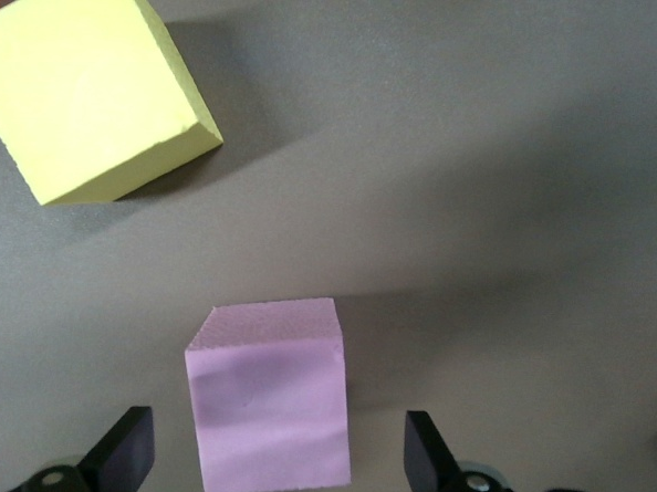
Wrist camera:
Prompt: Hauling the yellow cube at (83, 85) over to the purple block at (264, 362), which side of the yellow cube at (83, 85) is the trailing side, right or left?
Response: left

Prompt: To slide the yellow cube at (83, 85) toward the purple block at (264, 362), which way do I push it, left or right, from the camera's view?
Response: right

